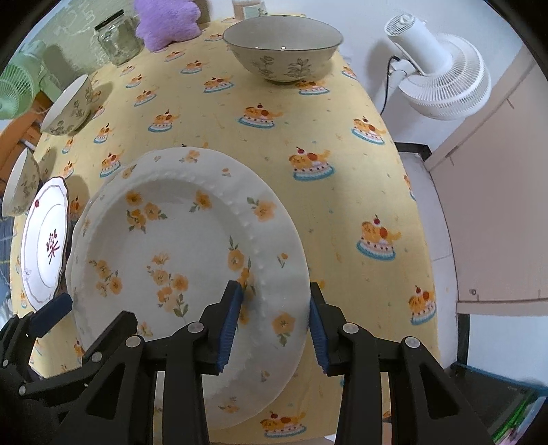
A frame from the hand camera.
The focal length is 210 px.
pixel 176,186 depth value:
13.5 cm
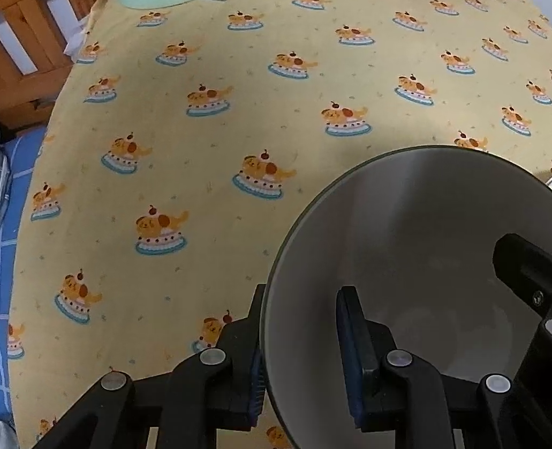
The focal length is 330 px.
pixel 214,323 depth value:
19.9 cm
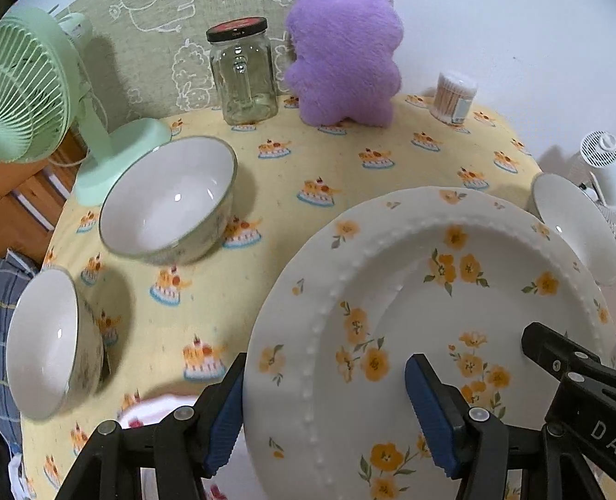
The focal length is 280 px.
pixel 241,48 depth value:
25.5 cm
